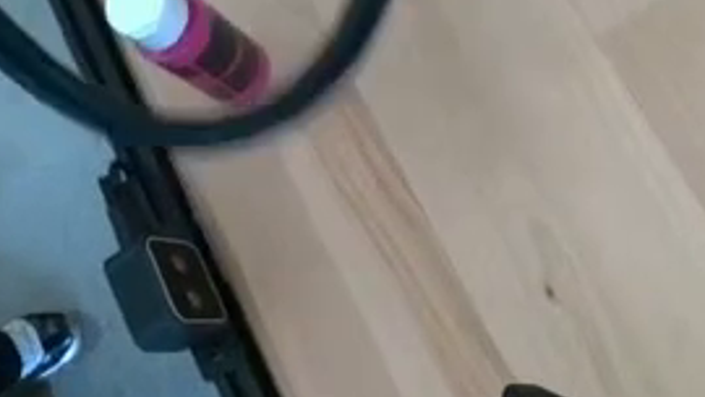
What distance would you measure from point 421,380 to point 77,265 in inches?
44.55

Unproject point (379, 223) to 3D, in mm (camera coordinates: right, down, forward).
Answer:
(11, 12, 391)

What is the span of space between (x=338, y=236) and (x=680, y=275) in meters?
0.140

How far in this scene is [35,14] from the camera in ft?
4.877

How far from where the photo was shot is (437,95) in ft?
1.287

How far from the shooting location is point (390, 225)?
1.278ft

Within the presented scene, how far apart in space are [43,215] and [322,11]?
3.750 feet

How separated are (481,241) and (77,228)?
3.774 feet

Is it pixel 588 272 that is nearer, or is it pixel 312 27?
pixel 588 272

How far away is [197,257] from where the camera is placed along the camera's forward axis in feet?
1.289

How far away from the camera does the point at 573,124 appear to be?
0.375m

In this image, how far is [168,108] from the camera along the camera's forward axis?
1.417 ft

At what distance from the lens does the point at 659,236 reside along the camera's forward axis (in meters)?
0.359

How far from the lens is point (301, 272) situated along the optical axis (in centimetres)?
39.8

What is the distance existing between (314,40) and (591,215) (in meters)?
0.148

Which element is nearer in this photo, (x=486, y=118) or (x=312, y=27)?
(x=486, y=118)

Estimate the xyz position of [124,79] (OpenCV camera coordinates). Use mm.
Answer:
(-121, -63, 440)

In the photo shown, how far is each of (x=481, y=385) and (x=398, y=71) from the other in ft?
0.472

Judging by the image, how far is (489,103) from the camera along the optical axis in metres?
0.386

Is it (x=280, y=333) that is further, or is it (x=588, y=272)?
(x=280, y=333)

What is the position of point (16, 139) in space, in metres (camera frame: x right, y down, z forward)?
(-0.602, -0.109, 1.461)
